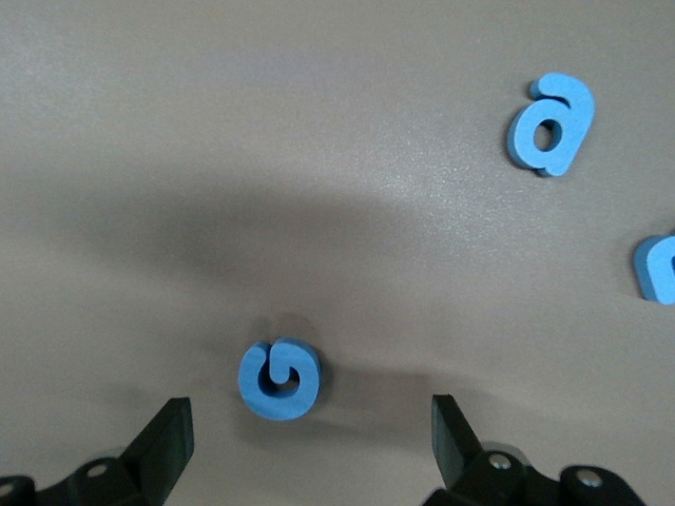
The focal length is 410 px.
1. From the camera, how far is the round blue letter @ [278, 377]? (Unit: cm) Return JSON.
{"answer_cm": 15.6}
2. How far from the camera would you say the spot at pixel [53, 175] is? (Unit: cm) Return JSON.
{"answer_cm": 15.5}
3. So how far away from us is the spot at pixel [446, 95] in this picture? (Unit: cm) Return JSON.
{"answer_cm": 14.9}
